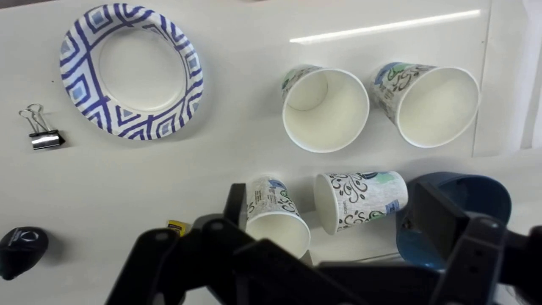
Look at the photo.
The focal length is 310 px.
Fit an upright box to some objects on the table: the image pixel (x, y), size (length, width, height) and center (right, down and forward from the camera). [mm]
- blue patterned paper plate: [131, 72], [147, 146, 38], [-157, -92, 367] mm

